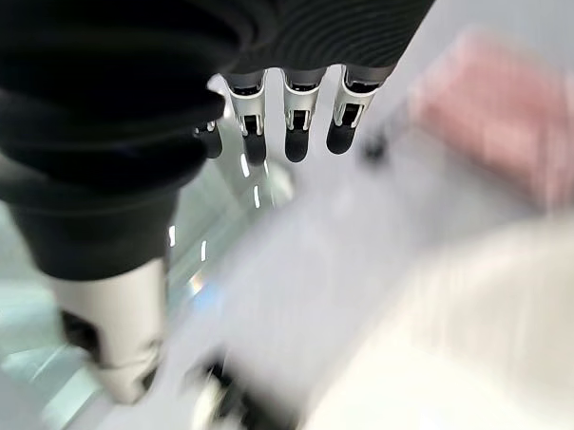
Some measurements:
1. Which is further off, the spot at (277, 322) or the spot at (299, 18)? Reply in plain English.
As for the spot at (277, 322) and the spot at (299, 18), the farther away is the spot at (277, 322).
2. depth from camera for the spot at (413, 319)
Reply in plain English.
In this image, the depth of the spot at (413, 319) is roughly 54.6 centimeters.
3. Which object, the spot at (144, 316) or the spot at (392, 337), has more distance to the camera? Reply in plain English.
Of the spot at (144, 316) and the spot at (392, 337), the more remote from the camera is the spot at (392, 337).
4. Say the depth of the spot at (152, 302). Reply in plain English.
From the lens, the spot at (152, 302) is about 7.6 centimeters away.
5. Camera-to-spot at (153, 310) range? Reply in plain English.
The distance from the camera to the spot at (153, 310) comes out to 7.9 centimeters.
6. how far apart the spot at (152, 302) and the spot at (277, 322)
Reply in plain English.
As the crow flies, the spot at (152, 302) to the spot at (277, 322) is 52.7 centimeters.
